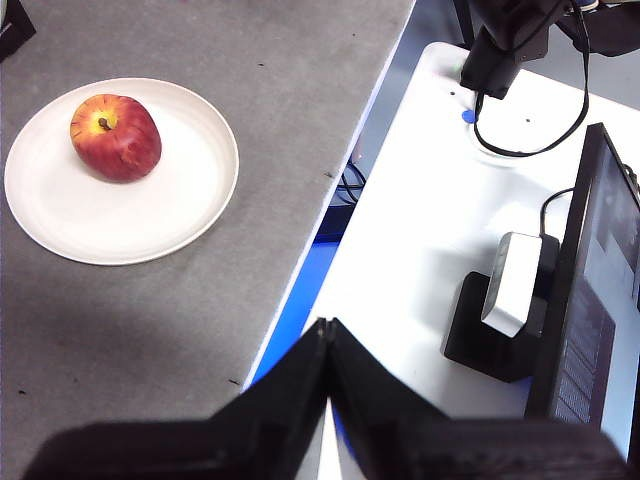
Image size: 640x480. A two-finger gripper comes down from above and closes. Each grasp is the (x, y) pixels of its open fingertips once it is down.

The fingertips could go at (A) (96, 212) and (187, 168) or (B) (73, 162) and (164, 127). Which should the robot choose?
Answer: B

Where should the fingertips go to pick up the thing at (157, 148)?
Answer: [[68, 157], [166, 128]]

